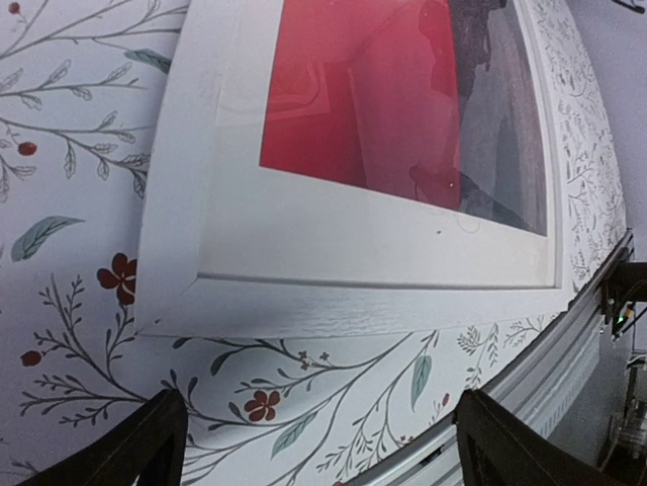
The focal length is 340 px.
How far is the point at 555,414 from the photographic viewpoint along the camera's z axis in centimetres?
27.9

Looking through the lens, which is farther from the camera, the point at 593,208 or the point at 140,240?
the point at 593,208

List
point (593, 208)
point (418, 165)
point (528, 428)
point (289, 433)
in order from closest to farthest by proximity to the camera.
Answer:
point (528, 428)
point (289, 433)
point (418, 165)
point (593, 208)

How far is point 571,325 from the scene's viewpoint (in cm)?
29.8

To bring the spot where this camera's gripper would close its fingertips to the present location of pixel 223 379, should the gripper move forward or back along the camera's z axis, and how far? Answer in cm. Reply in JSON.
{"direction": "forward", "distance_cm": 3.4}

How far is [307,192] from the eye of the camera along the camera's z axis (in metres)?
0.15

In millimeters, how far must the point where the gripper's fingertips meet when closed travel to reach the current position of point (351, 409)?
71

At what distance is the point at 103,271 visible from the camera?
0.11 metres

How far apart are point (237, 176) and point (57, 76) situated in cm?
8.9

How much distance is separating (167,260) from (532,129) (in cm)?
31.4

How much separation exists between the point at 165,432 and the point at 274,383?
6.4cm

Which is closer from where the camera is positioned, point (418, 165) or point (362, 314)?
point (362, 314)

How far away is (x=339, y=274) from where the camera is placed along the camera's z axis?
0.16 meters

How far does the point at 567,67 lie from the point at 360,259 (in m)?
0.47

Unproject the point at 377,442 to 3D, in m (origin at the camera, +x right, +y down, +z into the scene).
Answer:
(0.031, 0.110, 0.162)

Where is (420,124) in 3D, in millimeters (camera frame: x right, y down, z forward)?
(58, -66, 188)

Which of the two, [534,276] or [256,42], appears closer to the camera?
[256,42]

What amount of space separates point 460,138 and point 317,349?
0.16m

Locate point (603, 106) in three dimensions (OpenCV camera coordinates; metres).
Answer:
(0.528, -0.245, 0.462)

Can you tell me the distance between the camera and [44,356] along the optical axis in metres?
0.09

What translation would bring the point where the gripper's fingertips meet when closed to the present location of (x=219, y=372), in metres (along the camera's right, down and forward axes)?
(-0.040, 0.002, 0.033)

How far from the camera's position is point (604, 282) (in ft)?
1.19

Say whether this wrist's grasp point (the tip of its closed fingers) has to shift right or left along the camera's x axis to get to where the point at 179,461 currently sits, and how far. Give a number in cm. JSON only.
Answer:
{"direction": "left", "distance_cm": 4.3}

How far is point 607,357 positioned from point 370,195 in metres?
0.52

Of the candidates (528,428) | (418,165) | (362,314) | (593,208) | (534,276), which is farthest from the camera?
(593,208)

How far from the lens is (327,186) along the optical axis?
0.509 ft

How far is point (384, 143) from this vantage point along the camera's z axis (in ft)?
0.57
